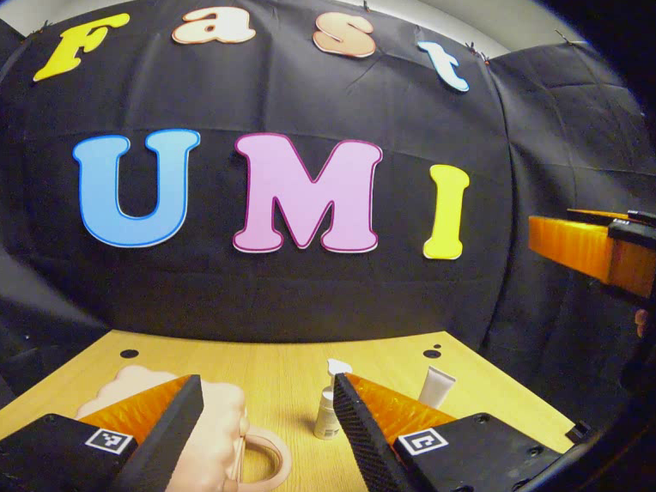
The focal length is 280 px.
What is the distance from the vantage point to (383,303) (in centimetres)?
75.2

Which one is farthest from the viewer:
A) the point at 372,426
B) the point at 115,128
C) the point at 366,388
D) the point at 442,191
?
the point at 442,191

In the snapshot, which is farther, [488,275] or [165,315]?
[488,275]

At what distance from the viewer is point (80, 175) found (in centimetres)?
46.2

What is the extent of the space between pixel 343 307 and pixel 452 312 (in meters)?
0.388

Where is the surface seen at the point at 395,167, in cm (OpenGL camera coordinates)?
(18.9, 23.8, -70.2)

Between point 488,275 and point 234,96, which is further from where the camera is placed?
point 488,275

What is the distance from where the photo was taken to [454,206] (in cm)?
76.3

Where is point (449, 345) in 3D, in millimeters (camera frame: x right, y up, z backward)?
(400, -344, -759)

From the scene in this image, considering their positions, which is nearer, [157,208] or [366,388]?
[366,388]

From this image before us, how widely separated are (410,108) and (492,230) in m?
0.516

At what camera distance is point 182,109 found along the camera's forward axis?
53.1cm

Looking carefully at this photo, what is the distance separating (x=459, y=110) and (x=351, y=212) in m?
0.611

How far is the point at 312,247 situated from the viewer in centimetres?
68.2

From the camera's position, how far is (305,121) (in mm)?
621

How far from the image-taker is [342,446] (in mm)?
360

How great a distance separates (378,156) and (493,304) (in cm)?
72.5

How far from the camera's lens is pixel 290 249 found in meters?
0.668

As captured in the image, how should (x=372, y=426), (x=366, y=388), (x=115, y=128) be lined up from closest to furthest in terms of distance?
(x=372, y=426)
(x=366, y=388)
(x=115, y=128)

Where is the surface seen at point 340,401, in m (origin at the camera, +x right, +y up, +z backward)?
(0.011, -0.092, -0.124)

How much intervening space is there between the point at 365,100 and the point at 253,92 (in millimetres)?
304

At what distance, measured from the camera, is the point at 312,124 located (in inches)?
24.68

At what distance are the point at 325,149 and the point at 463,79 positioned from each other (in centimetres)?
74.1
